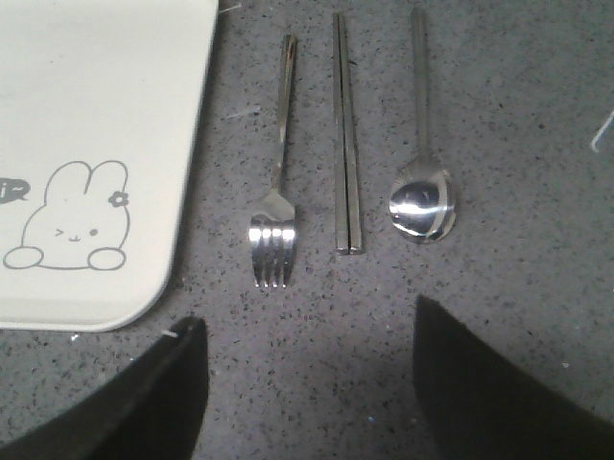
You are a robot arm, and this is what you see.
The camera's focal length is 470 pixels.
Compute the depth of the fork at (276,197) in camera coordinates. Use centimeters. No need to be exact. Tell me briefly. From the lens, the fork at (276,197) is about 27 centimetres away.
I need to center on the fork at (276,197). Shift left or right? Tell me briefly. The fork at (276,197) lies to the gripper's left.
